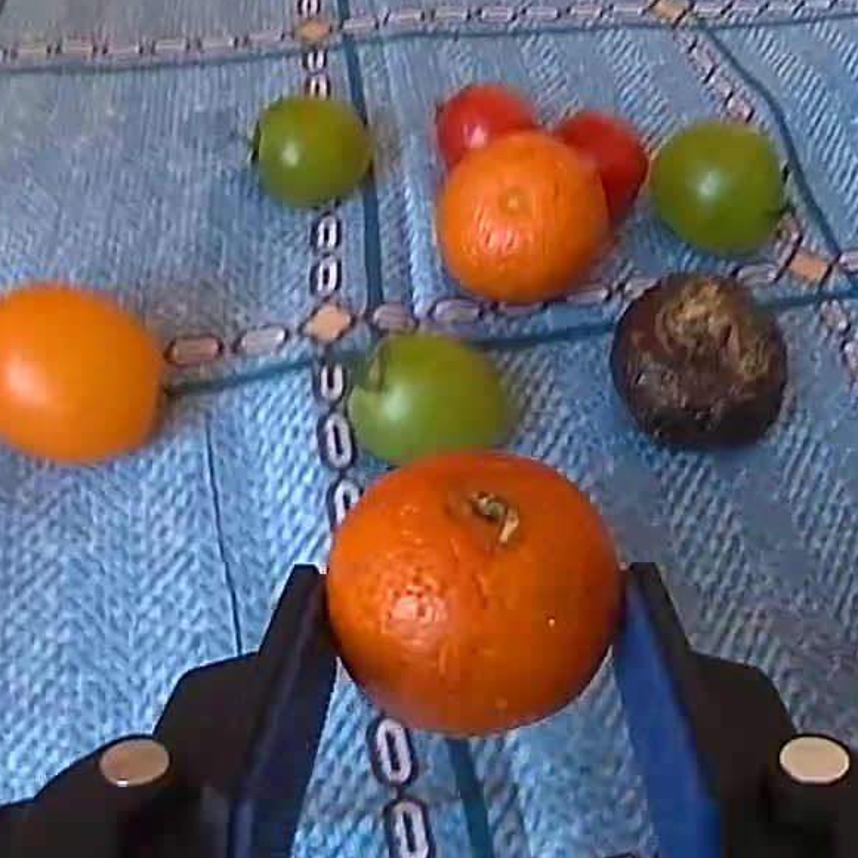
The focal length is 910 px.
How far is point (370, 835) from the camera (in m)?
0.139
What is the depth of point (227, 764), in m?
0.076
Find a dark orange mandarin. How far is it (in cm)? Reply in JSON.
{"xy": [474, 593], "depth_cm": 10.1}
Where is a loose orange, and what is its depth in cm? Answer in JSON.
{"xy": [64, 372], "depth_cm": 16.4}
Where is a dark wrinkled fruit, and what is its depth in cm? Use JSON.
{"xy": [700, 357], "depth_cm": 18.2}
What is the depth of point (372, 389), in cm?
17.2
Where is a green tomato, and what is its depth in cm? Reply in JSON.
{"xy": [429, 398], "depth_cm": 17.1}
